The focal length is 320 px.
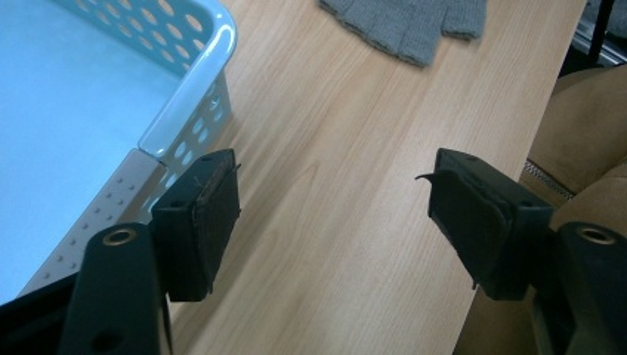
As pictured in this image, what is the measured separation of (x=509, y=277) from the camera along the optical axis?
75 mm

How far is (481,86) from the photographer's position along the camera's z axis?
0.760 feet

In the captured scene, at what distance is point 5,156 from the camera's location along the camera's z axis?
18.4 centimetres

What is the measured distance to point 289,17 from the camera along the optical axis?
0.741 feet

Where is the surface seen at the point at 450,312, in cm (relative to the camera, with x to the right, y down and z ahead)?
(8.3, 8.2, 19.4)

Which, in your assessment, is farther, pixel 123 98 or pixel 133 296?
pixel 123 98

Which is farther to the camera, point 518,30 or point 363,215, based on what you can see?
point 518,30

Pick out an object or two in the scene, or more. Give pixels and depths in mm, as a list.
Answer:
- blue basket (188,95): 119 mm

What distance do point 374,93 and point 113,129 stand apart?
16.9 cm

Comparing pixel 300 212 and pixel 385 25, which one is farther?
pixel 385 25

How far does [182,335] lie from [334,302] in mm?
86

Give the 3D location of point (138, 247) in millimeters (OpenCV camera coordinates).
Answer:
(-37, 15, 67)

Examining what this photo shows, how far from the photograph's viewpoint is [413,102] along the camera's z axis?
222 mm

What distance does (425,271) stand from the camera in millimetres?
198

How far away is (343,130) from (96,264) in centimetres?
16.9

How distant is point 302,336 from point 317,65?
0.172 m

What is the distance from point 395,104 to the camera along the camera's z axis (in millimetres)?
221

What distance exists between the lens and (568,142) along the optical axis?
0.238 m
